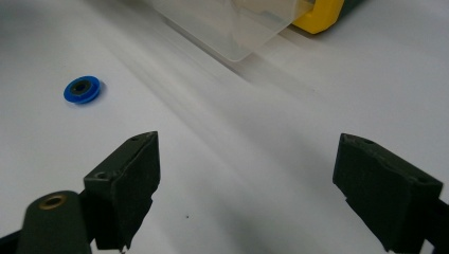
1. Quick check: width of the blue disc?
2.9 cm
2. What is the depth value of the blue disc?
18.9 cm
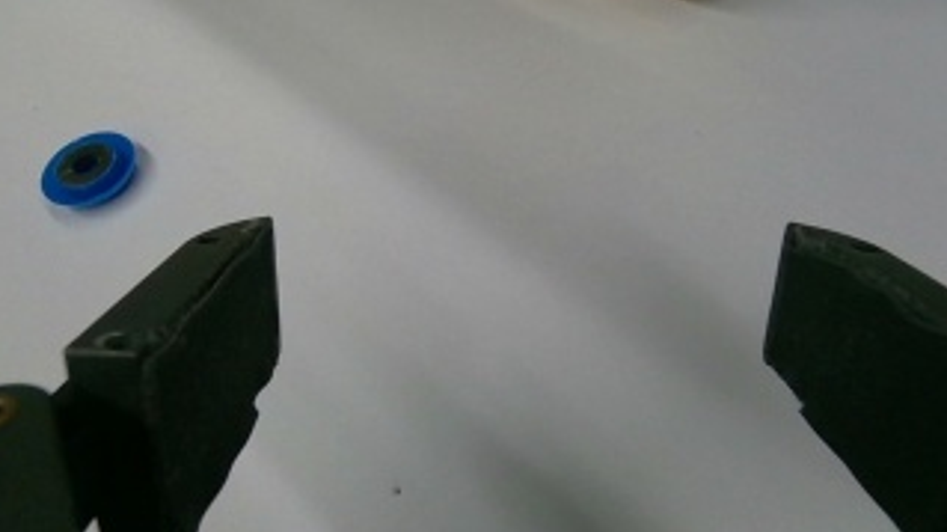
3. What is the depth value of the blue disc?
20.3 cm
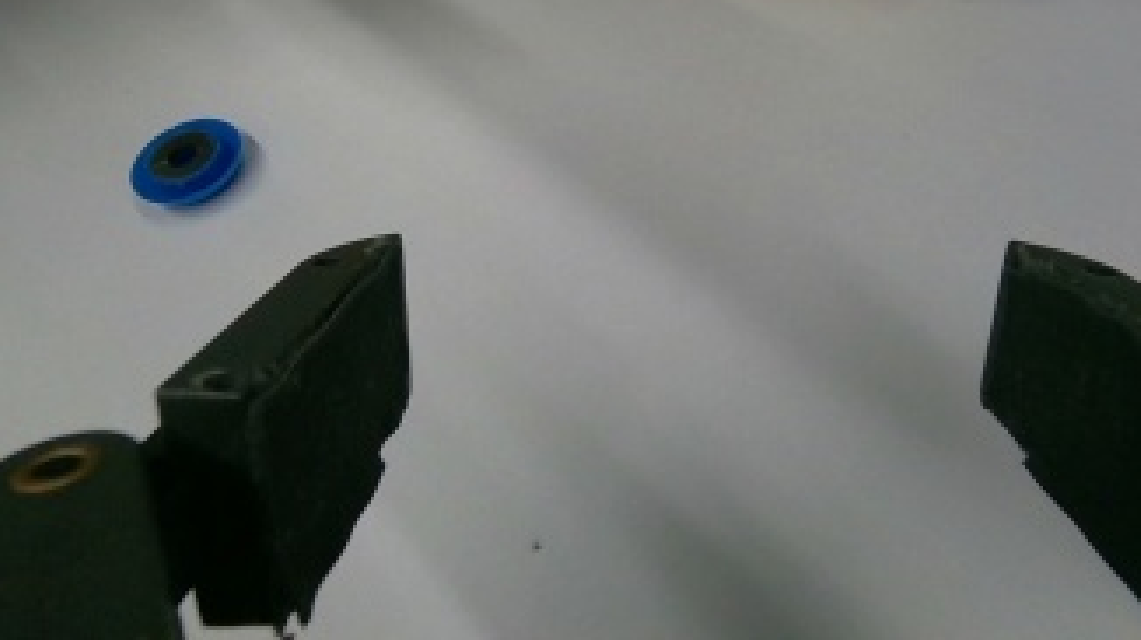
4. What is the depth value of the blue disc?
20.2 cm
